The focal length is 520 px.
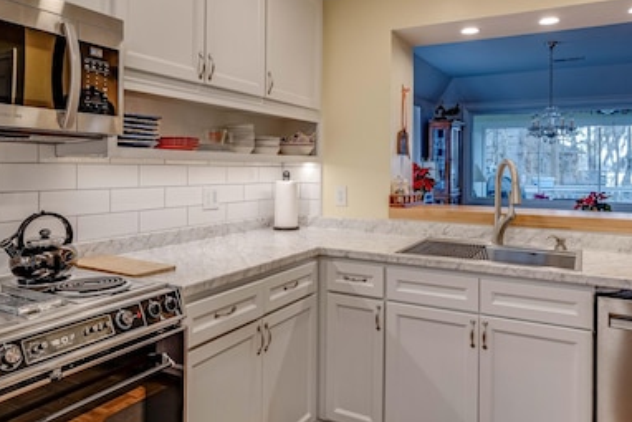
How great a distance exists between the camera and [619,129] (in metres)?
6.44

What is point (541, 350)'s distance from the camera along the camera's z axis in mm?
2095

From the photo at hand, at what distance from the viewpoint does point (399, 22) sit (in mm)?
2894

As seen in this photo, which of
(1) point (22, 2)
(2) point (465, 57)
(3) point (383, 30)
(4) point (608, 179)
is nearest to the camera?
(1) point (22, 2)

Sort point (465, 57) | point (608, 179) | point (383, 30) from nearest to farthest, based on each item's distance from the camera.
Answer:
point (383, 30), point (465, 57), point (608, 179)

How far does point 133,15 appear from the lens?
187 cm

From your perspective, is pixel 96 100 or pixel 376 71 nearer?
pixel 96 100

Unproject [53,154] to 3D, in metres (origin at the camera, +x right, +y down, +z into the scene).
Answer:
(-0.98, -0.22, 1.94)

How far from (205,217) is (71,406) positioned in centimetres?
144

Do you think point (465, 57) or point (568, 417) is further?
point (465, 57)

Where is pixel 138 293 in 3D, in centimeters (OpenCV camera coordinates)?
(-54, 25, 162)

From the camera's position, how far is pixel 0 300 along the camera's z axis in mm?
1493

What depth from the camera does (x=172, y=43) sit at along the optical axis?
80.6 inches

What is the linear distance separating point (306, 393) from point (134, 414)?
3.57 feet

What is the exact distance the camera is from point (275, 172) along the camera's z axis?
3.28 m

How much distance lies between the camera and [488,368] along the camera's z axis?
2208 mm

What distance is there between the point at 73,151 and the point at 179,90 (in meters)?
0.49

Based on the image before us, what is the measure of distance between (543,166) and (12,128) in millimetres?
6777

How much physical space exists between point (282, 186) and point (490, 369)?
1.50 meters

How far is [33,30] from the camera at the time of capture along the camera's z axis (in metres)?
1.47

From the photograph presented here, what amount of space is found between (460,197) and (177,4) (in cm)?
560

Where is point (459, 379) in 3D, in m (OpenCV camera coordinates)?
(0.61, 0.72, 2.28)

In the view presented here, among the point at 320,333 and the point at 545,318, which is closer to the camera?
the point at 545,318
